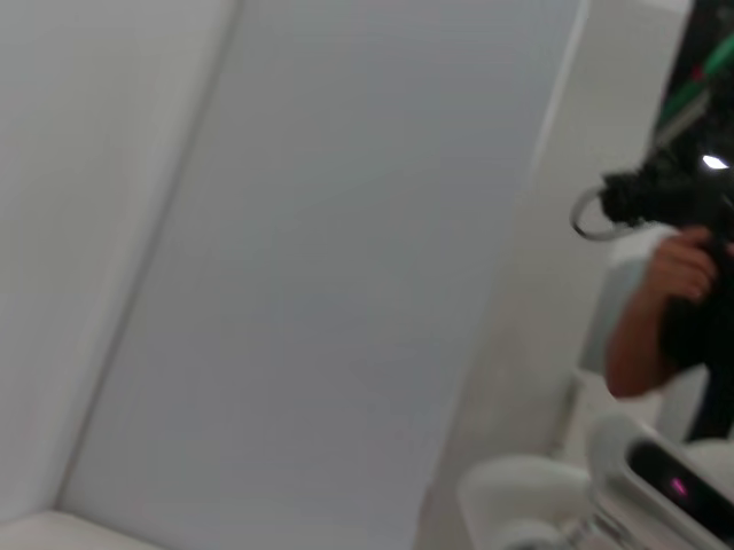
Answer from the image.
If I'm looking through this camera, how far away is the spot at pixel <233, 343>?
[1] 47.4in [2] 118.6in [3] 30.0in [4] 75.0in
3
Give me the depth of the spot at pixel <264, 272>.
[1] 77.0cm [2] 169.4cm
1
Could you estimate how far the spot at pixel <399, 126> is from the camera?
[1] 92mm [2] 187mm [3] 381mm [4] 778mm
4
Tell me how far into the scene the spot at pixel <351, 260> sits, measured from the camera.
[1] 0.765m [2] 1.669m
1
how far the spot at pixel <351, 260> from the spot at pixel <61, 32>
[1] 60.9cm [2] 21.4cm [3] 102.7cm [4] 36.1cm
4
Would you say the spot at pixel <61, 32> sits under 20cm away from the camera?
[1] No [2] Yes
1
